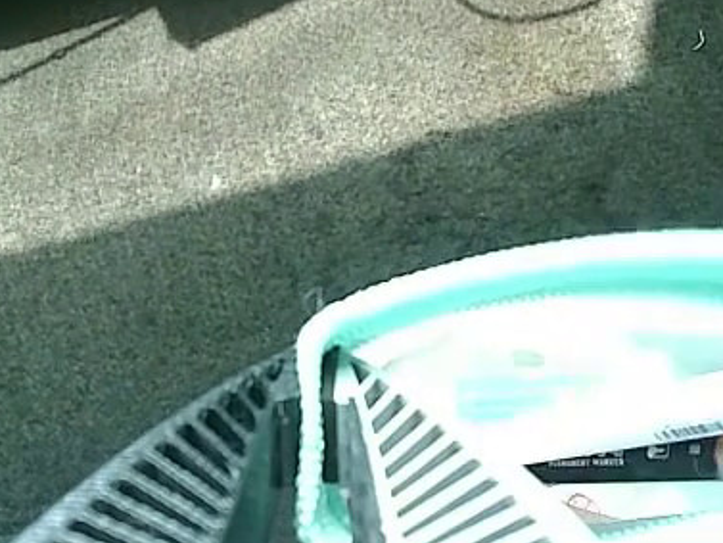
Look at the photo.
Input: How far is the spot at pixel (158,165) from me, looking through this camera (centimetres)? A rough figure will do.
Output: 27 cm.
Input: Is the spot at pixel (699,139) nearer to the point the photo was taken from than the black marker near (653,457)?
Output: No.
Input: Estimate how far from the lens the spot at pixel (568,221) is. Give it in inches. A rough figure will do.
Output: 11 in.
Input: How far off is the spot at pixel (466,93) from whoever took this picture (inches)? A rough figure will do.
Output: 11 in.
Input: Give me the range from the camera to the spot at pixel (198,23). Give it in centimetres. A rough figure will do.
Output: 27 cm.
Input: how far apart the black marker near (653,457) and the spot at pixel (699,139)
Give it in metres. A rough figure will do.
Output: 0.16 m.
